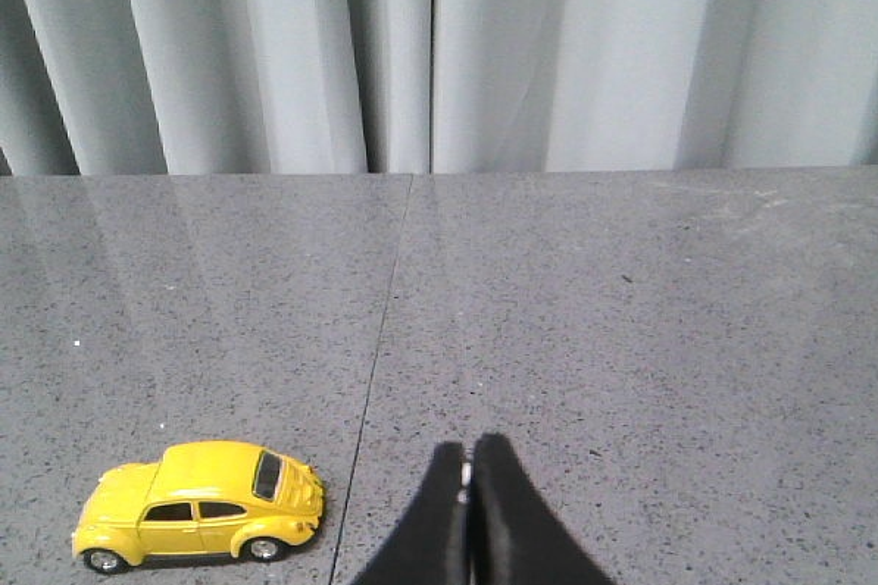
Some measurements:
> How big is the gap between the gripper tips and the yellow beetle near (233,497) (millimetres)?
approximately 225mm
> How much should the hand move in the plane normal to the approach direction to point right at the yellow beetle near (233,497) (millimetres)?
left: 103mm and down: 118mm
